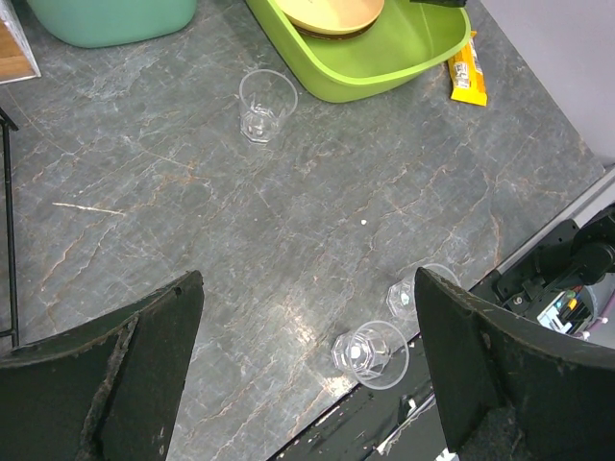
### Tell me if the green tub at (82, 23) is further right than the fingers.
No.

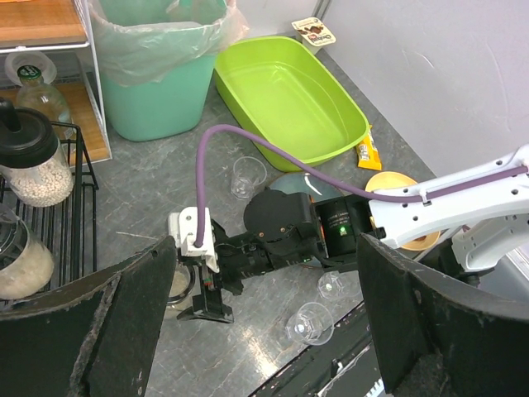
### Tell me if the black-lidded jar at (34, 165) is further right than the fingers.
No.

